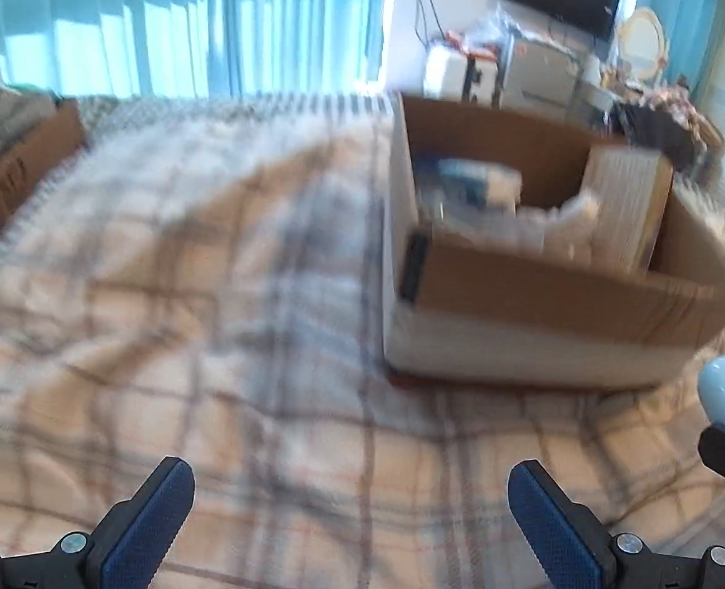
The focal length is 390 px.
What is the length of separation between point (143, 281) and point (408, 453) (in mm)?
199

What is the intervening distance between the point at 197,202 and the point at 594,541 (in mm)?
282

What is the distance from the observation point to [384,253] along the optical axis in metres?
0.25

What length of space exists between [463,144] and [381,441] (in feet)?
0.76

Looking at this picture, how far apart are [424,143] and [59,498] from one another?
33.8 cm

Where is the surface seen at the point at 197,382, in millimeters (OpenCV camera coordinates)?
(-89, 46, 190)

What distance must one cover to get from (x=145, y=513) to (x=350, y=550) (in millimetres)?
111

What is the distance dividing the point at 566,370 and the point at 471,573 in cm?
11.6

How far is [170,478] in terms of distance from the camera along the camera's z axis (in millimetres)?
85

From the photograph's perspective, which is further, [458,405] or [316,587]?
[458,405]

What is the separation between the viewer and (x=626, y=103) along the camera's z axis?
1.04 meters

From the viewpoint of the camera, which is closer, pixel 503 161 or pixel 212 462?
pixel 212 462

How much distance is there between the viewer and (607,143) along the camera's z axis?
0.27 meters

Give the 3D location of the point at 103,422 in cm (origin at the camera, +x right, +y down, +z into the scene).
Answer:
(-14.0, 6.4, 16.5)

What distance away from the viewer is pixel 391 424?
191 mm

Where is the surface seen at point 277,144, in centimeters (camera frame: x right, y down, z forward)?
(-8.6, -16.0, 37.6)

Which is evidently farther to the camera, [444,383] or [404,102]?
[404,102]

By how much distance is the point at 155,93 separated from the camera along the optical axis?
3.897 ft

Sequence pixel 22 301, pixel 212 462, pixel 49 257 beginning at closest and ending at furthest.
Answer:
pixel 212 462 → pixel 22 301 → pixel 49 257

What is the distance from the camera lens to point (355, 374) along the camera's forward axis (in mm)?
205

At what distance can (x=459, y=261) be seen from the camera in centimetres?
14.4

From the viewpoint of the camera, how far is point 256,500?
15.6 centimetres

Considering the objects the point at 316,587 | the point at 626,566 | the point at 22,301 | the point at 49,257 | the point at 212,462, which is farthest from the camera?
the point at 49,257
